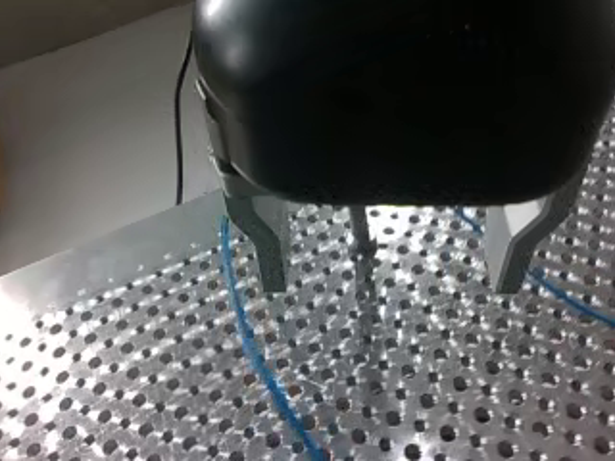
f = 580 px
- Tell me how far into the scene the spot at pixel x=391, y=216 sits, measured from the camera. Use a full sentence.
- The camera depth at the spot at pixel x=391, y=216 is 39.7 centimetres.
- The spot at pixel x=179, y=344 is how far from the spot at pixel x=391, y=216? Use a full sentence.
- The 3D distance between the spot at pixel x=391, y=216 and the spot at pixel x=179, y=344 comes to 16.1 centimetres.
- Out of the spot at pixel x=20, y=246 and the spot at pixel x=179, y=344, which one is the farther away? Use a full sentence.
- Comparing how far the spot at pixel x=20, y=246 and the spot at pixel x=179, y=344 are from the camera, the farther is the spot at pixel x=20, y=246.
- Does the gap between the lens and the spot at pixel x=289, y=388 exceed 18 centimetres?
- Yes.
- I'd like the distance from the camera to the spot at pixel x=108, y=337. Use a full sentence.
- Relative to the camera, the spot at pixel x=108, y=337 sits at a depth of 37.3 centimetres.
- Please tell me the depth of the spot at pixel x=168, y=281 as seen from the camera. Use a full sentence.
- The spot at pixel x=168, y=281 is at a depth of 39.6 centimetres.
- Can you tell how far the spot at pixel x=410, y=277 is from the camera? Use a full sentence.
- The camera depth at the spot at pixel x=410, y=277 is 35.7 centimetres.
